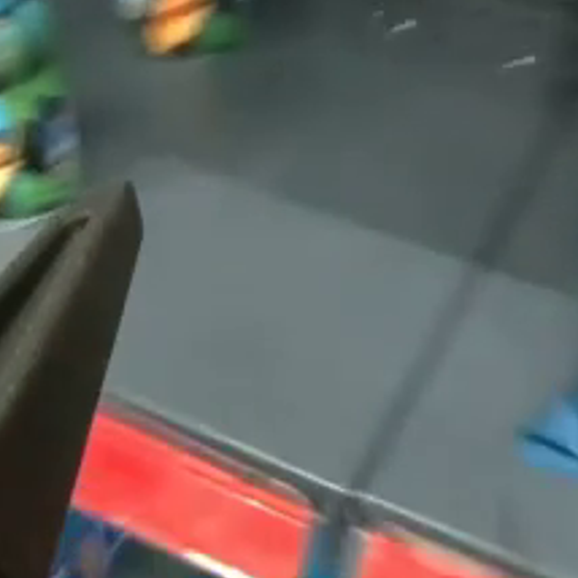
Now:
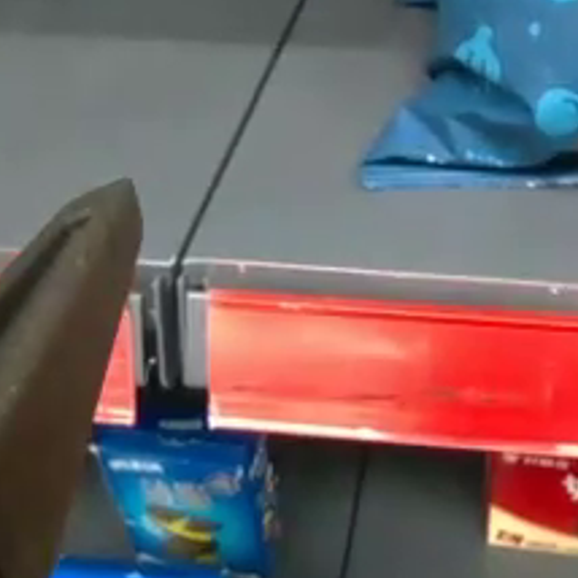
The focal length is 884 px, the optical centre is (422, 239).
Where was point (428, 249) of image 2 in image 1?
[556, 549]
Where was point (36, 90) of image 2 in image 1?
[273, 266]
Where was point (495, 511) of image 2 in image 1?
out of view
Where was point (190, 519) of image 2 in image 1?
hidden
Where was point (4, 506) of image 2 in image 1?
on the gripper
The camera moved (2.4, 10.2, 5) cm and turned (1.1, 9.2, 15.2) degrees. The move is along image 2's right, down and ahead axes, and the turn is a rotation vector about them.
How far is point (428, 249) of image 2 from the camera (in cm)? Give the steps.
Same point in image 1: (556, 549)
Lens distortion: small
Corrected for the turn = (556, 549) rotated by (-1.1, -9.2, -15.2) degrees = (493, 535)
Shift in y = 535 - 249 = 286 px
Pixels from centre = 535 - 239 = 296 px
Depth = (focal length * move down - pixels from centre * move ahead) / shift = (884 * 10.2 - 296 * 5) / 286 = (9016.8 - 1480) / 286 = 7536.8 / 286 = 26.4 cm
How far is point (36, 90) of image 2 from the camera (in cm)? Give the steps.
Same point in image 1: (273, 266)
Lens distortion: small
Corrected for the turn = (273, 266) rotated by (-1.1, -9.2, -15.2) degrees = (138, 343)
Shift in y = 343 - 90 = 253 px
Pixels from centre = 343 - 239 = 104 px
Depth = (focal length * move down - pixels from centre * move ahead) / shift = (884 * 10.2 - 104 * 5) / 253 = (9016.8 - 520) / 253 = 8496.8 / 253 = 33.6 cm
